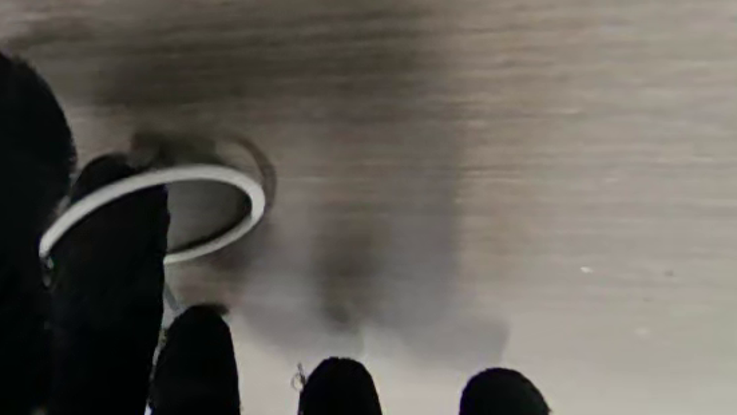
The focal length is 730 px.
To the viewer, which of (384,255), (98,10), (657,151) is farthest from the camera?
(384,255)

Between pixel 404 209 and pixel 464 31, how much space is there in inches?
1.64

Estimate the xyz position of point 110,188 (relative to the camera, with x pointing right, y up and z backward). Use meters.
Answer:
(-0.042, 0.003, -0.113)

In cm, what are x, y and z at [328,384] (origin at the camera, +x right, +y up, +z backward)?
(-0.8, -3.4, -14.4)

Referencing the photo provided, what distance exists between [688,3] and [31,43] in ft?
0.29

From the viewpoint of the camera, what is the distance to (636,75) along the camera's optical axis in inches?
4.13

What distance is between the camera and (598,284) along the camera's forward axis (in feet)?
0.49

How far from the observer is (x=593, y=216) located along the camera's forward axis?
0.432 ft

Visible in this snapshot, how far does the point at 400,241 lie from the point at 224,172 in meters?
0.04

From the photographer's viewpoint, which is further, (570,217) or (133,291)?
(570,217)

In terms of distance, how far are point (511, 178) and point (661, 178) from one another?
0.02 meters

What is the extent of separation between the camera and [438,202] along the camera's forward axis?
13.1 centimetres

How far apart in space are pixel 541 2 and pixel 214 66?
44mm

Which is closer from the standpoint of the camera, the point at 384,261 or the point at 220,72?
the point at 220,72

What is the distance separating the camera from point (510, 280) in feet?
0.49

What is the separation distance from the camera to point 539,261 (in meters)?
0.14

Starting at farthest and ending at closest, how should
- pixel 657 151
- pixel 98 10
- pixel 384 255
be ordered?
pixel 384 255 → pixel 657 151 → pixel 98 10

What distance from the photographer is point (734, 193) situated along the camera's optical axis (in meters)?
0.12

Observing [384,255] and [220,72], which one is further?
[384,255]

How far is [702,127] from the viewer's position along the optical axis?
0.371 feet

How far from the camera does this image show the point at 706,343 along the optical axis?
0.17 meters

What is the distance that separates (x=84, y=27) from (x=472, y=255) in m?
0.08

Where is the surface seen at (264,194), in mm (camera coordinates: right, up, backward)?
(-19, 2, -130)
